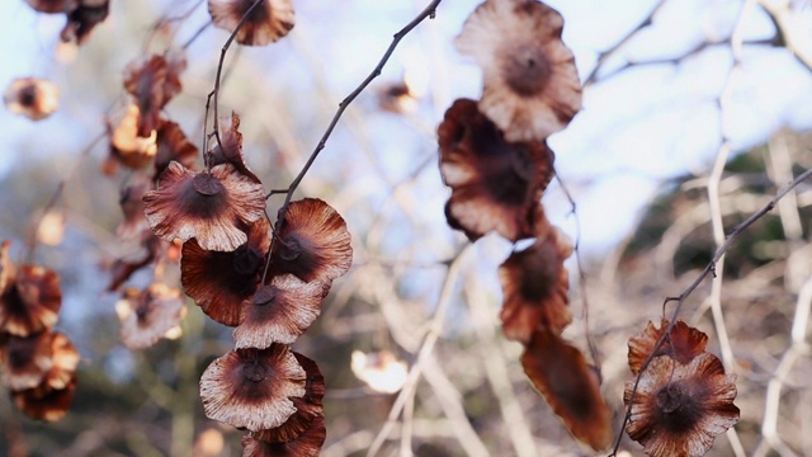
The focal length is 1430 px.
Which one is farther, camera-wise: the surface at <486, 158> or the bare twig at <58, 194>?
bare twig at <58, 194>
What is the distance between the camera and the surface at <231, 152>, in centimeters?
30
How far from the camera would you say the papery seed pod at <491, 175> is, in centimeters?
29
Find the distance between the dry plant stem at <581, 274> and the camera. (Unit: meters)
0.33
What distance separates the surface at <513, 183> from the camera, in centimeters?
29
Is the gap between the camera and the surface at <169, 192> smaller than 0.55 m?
yes
